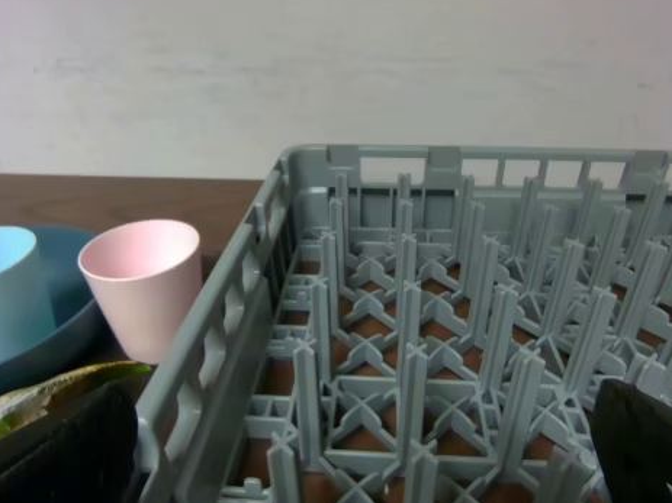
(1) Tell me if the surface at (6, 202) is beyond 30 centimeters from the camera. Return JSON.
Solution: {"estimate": true}
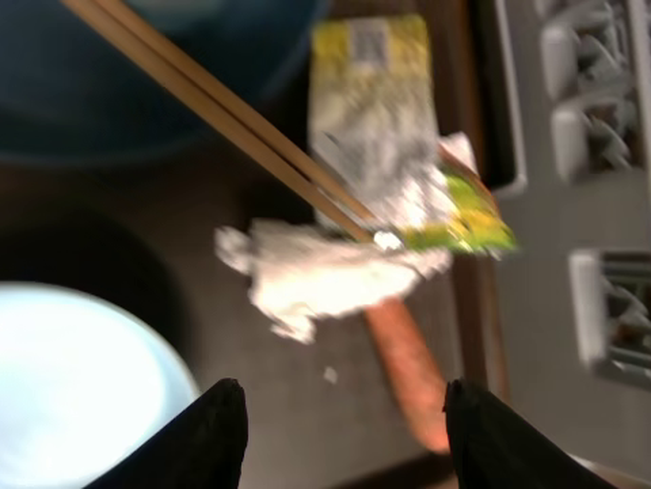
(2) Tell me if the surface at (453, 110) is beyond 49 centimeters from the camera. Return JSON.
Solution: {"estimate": false}
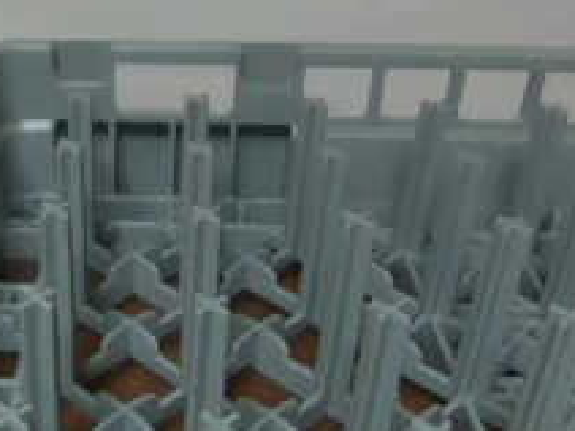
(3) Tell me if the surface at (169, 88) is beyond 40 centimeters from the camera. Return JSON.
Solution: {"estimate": true}
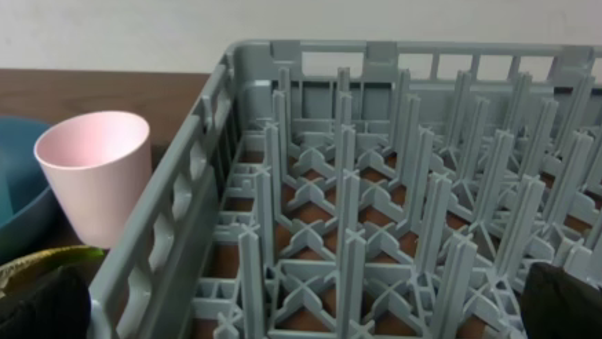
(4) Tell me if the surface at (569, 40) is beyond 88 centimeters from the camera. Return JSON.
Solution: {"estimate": false}
